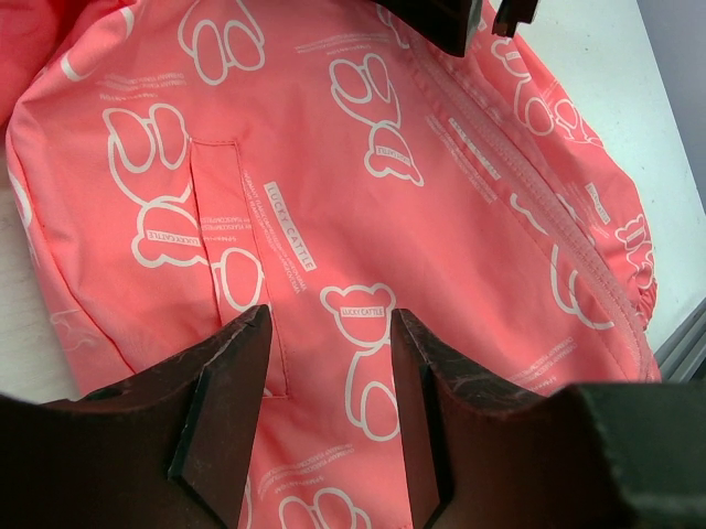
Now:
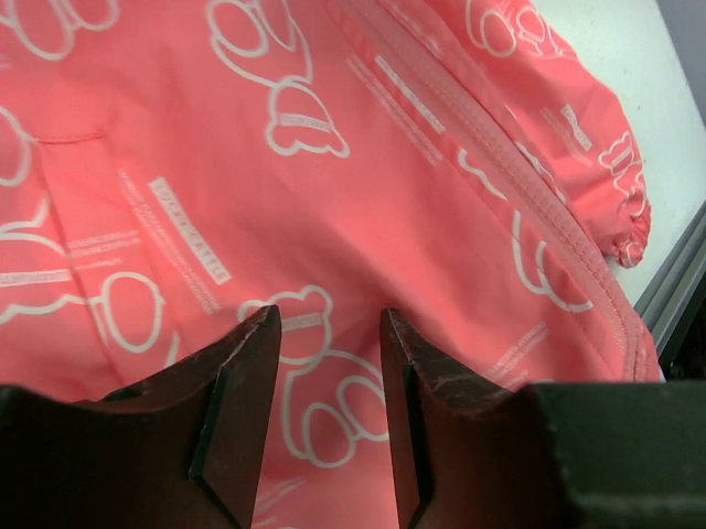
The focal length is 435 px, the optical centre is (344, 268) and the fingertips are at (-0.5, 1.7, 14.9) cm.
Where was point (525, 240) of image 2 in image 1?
[561, 268]
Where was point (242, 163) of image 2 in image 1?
[346, 175]
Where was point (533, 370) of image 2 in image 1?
[560, 376]
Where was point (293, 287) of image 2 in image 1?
[366, 282]
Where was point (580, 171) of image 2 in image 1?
[599, 240]
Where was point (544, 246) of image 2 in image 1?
[576, 274]
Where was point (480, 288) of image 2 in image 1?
[520, 303]
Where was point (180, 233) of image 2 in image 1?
[281, 226]
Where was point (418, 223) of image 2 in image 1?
[470, 244]
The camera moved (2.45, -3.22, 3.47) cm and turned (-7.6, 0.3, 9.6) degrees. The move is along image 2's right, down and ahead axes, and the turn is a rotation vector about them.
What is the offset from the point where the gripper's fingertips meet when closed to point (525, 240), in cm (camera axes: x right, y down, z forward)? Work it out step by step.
In image 1: (561, 268)
Lens distortion: small
Corrected for the turn = (561, 268) rotated by (7.6, -0.3, -9.6) degrees = (553, 174)
Disparity in y = 174 - 240 = -66 px
Pixels from centre = 174 - 268 = -94 px
Depth = (focal length * move down - pixels from centre * move ahead) / disparity = (435 * (-3.22) - (-94) * 3.47) / (-66) = (-1400.7 - (-326.18)) / (-66) = -1074.52 / (-66) = 16.3 cm
Right of the camera = (x - centre x) * depth / focal length = (525 - 344) * 16.3 / 435 = 6.8 cm
Down from the camera = (y - centre y) * depth / focal length = (240 - 268) * 16.3 / 435 = -1.0 cm
Offset = (right, down, depth) - fingertips = (6.8, -1.0, 16.3) - (-0.5, 1.7, 14.9) = (7.3, -2.7, 1.4) cm
Between the fingers? no
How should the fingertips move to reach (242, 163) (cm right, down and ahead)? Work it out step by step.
In image 1: (346, 175)
Lens distortion: small
Corrected for the turn = (346, 175) rotated by (7.6, -0.3, -9.6) degrees = (323, 114)
Disparity in x = 323 - 242 = 81 px
Pixels from centre = 323 - 344 = -21 px
Depth = (focal length * move right - pixels from centre * move ahead) / disparity = (435 * 2.45 - (-21) * 3.47) / 81 = (1065.75 - (-72.87)) / 81 = 1138.62 / 81 = 14.1 cm
Right of the camera = (x - centre x) * depth / focal length = (242 - 344) * 14.1 / 435 = -3.3 cm
Down from the camera = (y - centre y) * depth / focal length = (163 - 268) * 14.1 / 435 = -3.4 cm
Offset = (right, down, depth) - fingertips = (-3.3, -3.4, 14.1) - (-0.5, 1.7, 14.9) = (-2.8, -5.1, -0.8) cm
Between the fingers? no
